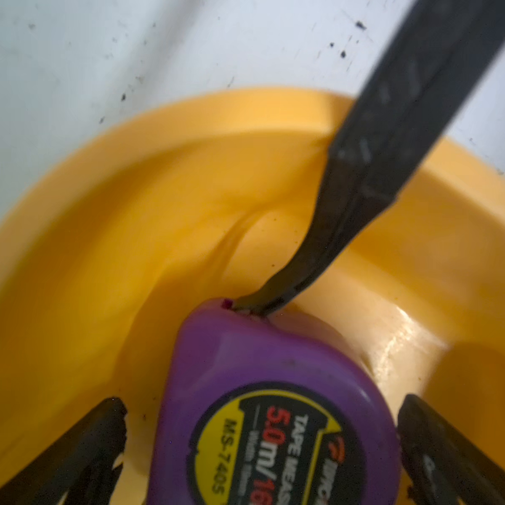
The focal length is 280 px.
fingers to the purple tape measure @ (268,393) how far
About 30 mm.
